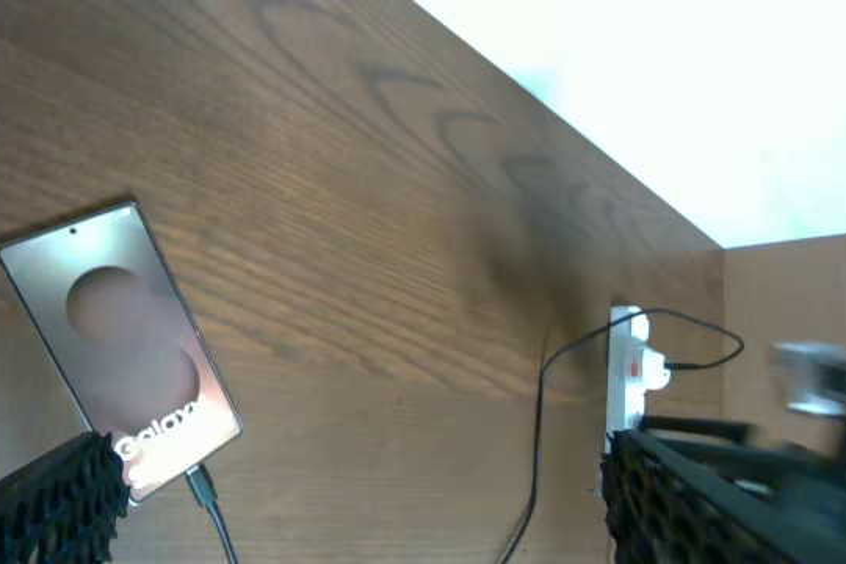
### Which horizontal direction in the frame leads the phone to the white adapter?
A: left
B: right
B

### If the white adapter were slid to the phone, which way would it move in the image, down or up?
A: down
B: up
B

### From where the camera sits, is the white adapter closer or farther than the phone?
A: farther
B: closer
A

